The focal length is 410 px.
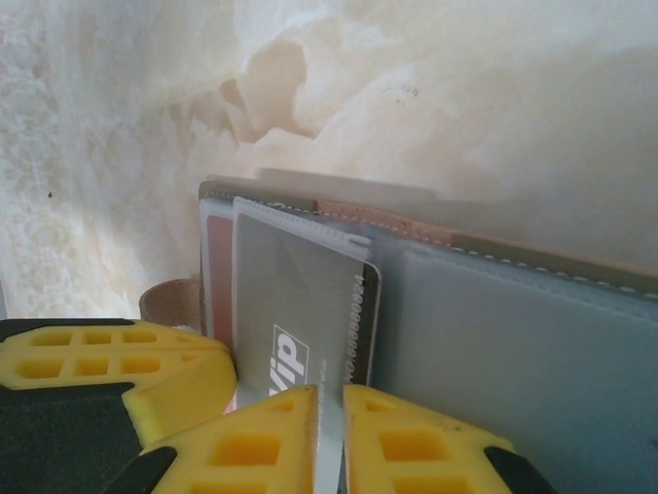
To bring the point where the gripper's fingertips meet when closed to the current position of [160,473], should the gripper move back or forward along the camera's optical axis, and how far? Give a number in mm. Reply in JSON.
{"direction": "back", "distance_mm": 35}

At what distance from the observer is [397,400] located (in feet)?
0.26

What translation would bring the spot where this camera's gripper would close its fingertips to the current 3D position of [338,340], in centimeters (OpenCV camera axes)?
(0.2, -1.4, 0.3)

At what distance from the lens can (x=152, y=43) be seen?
0.516ft

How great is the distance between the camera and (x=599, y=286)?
64 millimetres

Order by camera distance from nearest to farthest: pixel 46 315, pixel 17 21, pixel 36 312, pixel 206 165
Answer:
pixel 206 165 < pixel 17 21 < pixel 46 315 < pixel 36 312

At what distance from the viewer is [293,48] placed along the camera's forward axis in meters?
0.11

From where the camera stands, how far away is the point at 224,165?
139mm

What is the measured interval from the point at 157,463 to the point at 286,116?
90mm

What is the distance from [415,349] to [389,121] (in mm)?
51

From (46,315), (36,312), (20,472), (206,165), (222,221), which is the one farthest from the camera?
(36,312)

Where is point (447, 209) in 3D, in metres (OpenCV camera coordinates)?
(0.026, -0.009, 0.087)

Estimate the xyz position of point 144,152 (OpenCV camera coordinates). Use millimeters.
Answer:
(-82, -43, 178)

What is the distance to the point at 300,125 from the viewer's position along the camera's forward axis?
4.40 inches

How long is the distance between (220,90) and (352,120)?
2.25 inches

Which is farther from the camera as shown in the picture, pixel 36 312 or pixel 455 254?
pixel 36 312

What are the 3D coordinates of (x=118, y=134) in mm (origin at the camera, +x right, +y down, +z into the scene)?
(-101, -56, 192)

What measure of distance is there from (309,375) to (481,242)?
0.179 feet

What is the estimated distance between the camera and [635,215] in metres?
0.07

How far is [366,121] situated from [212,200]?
6.0 centimetres

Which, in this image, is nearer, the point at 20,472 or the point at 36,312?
the point at 20,472

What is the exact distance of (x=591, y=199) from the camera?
0.226 feet

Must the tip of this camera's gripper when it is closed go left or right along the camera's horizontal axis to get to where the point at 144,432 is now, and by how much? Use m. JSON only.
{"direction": "left", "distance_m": 0.047}

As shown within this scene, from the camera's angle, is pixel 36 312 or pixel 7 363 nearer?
pixel 7 363

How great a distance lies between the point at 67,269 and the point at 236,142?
230mm

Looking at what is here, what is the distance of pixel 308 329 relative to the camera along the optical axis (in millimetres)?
103

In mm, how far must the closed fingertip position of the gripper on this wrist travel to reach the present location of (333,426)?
11
